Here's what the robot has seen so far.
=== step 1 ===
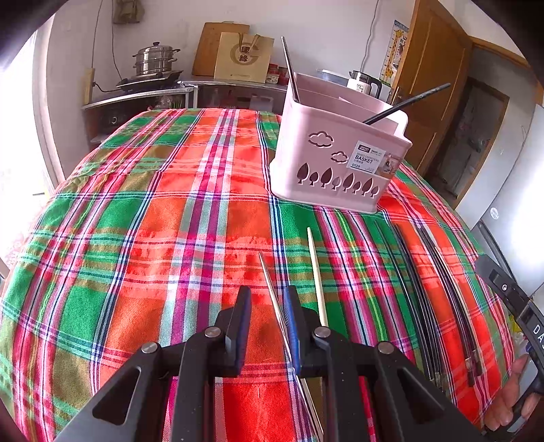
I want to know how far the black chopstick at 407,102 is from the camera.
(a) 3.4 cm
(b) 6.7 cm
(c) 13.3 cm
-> (c)
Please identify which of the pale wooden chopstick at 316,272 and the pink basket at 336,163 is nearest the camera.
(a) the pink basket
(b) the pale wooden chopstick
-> (b)
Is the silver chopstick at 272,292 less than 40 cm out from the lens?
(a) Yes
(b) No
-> (a)
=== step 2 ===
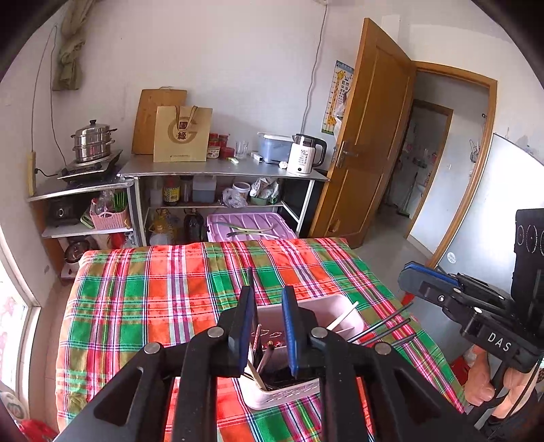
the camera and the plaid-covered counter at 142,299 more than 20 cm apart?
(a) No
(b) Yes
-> (b)
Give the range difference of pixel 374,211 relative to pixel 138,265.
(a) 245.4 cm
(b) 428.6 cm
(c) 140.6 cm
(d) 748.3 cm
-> (c)
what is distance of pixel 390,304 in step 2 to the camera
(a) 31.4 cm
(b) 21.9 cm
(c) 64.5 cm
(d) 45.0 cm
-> (d)
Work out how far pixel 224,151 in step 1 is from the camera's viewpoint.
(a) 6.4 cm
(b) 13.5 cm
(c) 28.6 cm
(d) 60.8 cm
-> (c)
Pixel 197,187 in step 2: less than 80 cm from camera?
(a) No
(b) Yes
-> (a)
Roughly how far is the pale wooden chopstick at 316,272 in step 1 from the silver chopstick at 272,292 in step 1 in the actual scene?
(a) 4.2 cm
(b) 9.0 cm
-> (a)
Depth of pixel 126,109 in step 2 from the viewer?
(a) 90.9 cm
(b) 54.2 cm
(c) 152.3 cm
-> (a)
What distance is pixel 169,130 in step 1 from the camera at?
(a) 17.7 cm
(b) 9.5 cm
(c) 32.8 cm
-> (c)
